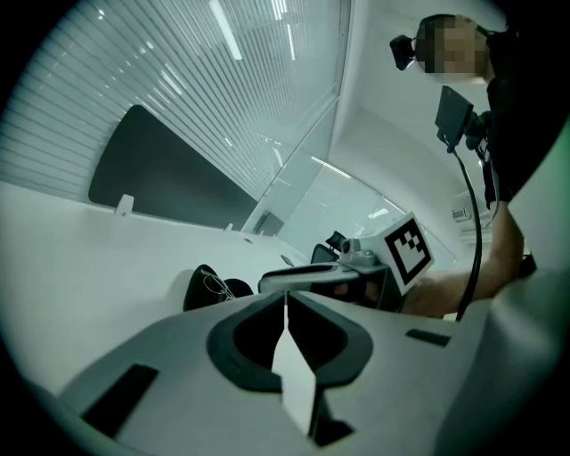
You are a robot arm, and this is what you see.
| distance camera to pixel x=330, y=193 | 204.2 centimeters. |
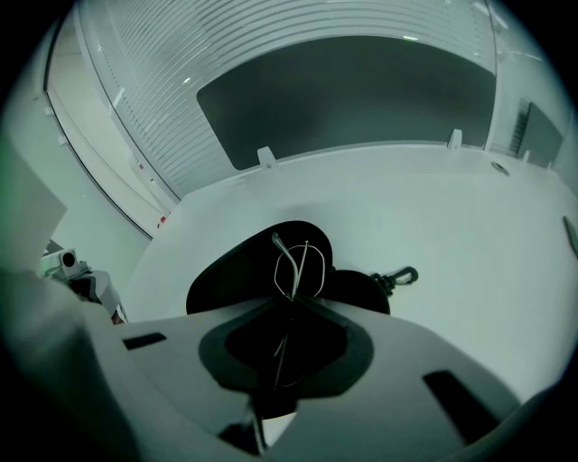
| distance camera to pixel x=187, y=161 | 35.0 centimeters. |
